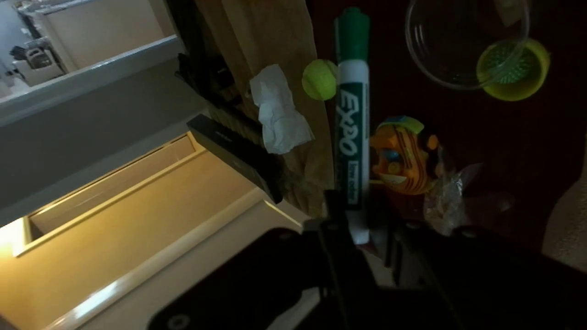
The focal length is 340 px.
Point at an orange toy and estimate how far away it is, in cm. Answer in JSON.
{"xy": [408, 161], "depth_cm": 46.3}
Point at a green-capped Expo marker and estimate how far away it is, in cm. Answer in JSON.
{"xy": [352, 123], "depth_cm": 15.8}
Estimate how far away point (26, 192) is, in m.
1.716
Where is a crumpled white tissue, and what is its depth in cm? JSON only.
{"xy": [279, 115], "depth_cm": 67.3}
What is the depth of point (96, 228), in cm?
307.2
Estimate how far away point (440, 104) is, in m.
0.437
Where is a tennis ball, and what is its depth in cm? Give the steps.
Location: (318, 79)
Edge pixels: (317, 100), (321, 59)
Span in pixels = sqrt((321 - 317)^2 + (100 - 59)^2) = 41 px
True span: about 6.1 cm
Distance from the camera = focal length * true span / span in pixels = 340 * 6.1 / 41 = 50.6 cm
